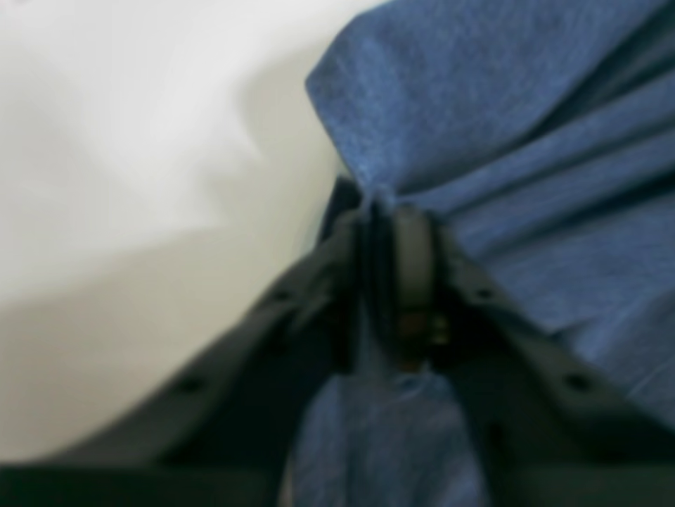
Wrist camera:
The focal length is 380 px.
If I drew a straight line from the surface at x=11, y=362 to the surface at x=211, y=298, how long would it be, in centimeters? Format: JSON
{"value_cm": 10.6}
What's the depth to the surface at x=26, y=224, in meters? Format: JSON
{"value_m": 0.196}
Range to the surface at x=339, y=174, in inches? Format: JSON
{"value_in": 6.8}
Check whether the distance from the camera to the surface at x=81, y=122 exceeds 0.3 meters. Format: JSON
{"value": false}
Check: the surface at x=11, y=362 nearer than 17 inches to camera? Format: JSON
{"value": true}
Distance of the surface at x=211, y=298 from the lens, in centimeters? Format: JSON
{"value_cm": 18.5}
